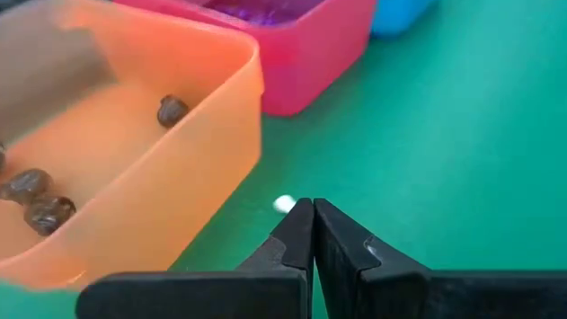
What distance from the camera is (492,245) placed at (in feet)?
0.527

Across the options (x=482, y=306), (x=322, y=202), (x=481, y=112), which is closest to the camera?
(x=482, y=306)

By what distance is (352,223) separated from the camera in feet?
0.272

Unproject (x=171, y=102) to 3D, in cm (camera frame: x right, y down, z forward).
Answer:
(-9.1, -4.6, 23.6)

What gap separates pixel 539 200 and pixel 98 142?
32.4 centimetres

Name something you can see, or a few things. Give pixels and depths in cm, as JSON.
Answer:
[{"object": "orange bin", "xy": [129, 150], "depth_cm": 23.5}]

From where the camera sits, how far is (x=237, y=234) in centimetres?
18.2

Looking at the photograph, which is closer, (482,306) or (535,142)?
(482,306)

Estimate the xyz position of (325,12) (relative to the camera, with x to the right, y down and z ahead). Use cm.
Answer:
(2.9, -10.0, 19.7)

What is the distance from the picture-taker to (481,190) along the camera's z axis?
18.4 centimetres

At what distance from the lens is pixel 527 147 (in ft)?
0.677

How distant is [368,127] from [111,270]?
196mm

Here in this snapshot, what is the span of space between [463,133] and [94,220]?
0.241 metres

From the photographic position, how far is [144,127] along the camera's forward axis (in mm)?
251

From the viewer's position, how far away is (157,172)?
0.429 feet

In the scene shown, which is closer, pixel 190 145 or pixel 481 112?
pixel 190 145

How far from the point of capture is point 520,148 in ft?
0.675

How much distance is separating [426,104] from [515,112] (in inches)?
2.65
